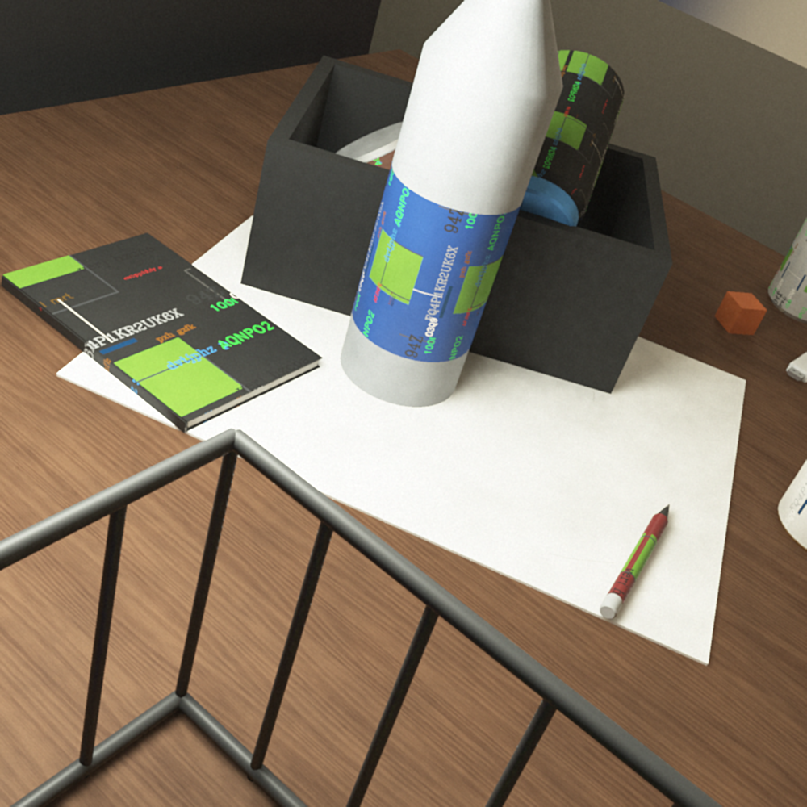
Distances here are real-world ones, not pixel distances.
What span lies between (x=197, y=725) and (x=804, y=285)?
73.6 cm

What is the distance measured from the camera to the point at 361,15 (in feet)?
4.378

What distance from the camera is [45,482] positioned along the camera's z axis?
598 mm

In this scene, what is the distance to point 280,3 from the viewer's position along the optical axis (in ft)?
3.963

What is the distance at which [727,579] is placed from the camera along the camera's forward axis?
2.242 feet

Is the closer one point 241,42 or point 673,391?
point 673,391

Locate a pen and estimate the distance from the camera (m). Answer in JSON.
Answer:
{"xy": [634, 565], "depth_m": 0.651}

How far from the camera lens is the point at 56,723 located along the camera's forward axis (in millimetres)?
482

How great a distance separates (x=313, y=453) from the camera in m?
0.674

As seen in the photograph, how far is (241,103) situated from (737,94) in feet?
12.098

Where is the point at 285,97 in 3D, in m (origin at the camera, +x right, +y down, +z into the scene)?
(-0.126, -0.327, 1.125)

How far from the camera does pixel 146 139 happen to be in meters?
0.965

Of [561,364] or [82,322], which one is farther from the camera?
[561,364]

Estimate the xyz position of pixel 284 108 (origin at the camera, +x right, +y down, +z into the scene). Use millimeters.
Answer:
(-124, -308, 1101)

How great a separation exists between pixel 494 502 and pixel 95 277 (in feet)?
1.068

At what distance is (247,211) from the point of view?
0.906 metres

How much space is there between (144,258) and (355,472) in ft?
0.824

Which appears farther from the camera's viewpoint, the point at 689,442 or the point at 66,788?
the point at 689,442
